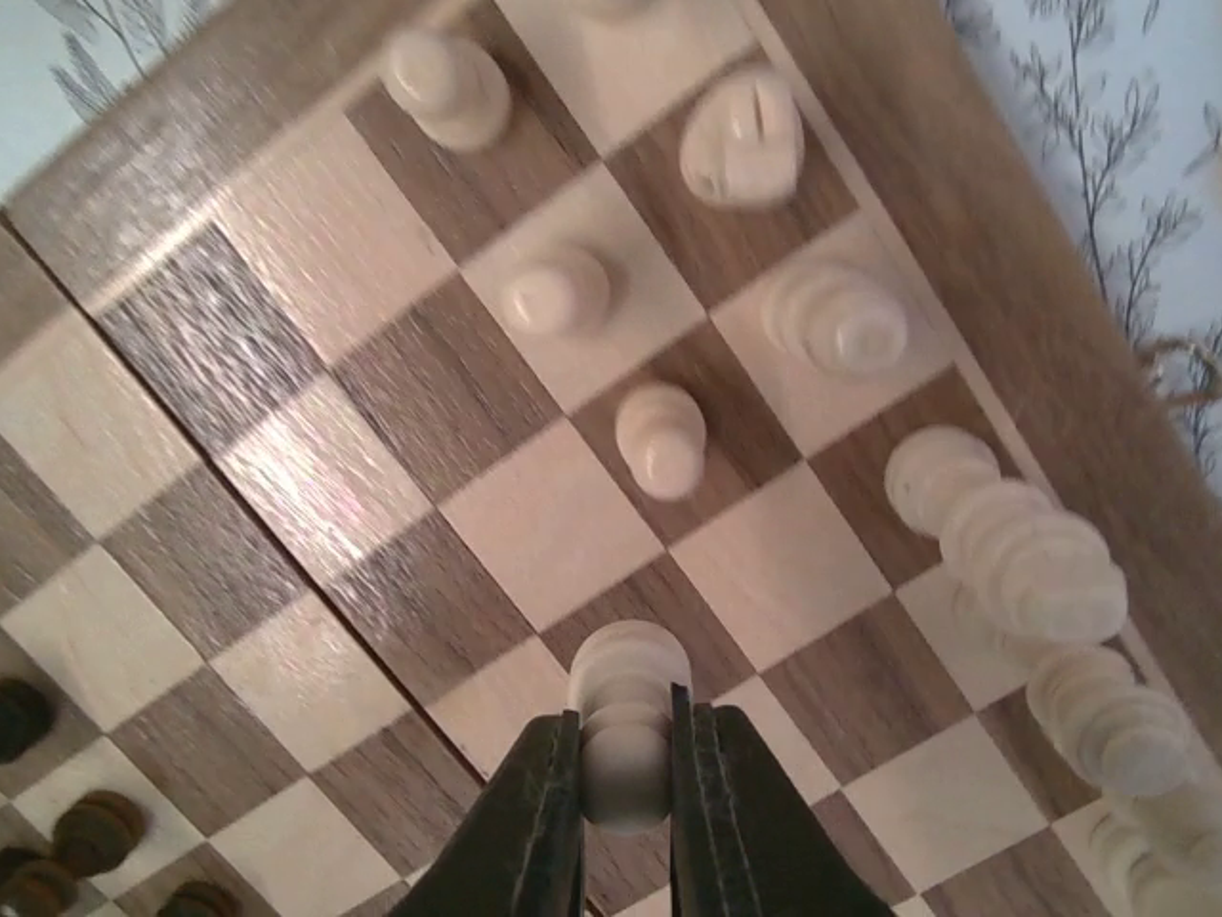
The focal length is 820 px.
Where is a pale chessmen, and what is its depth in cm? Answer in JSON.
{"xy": [1116, 726], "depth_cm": 10.6}
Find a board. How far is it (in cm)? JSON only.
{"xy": [283, 524], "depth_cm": 15.1}
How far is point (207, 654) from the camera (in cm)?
16.0
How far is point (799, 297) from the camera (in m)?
0.11
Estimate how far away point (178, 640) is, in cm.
15.9
